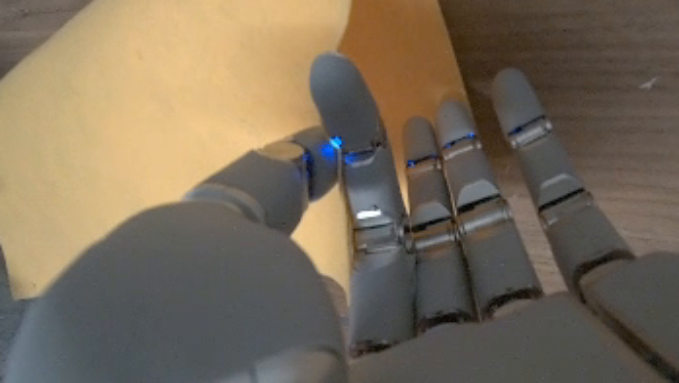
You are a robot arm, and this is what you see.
The point at (418, 118) sits 15.8 cm from the camera.
The Euclidean distance from the point at (566, 73) to the point at (418, 118) measures 5.9 cm.
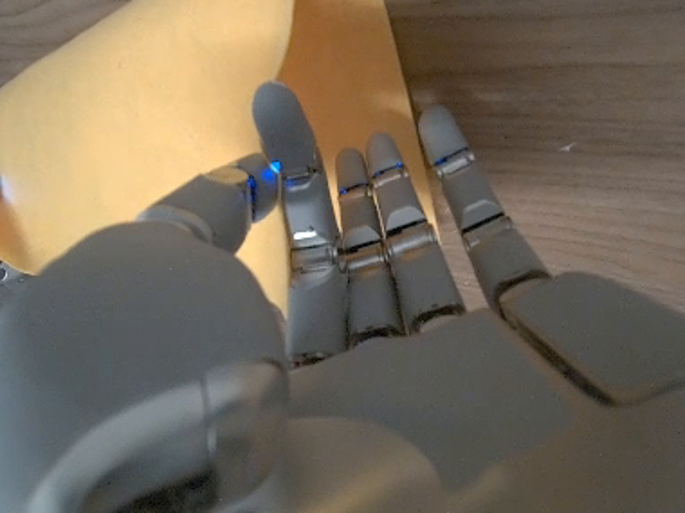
The point at (548, 193) sits 19.6 cm from the camera.
The Euclidean distance from the point at (408, 114) to the point at (478, 152) measures 4.0 cm.
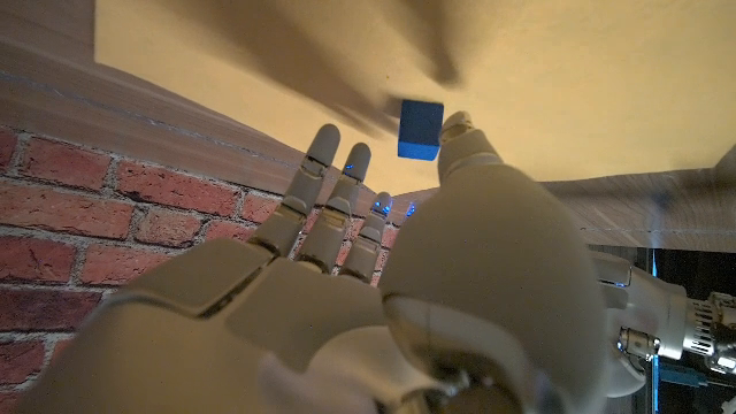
The point at (657, 193) sits 24.5 cm from the camera.
The Euclidean distance from the point at (558, 182) to the point at (585, 74) measures 16.6 cm.
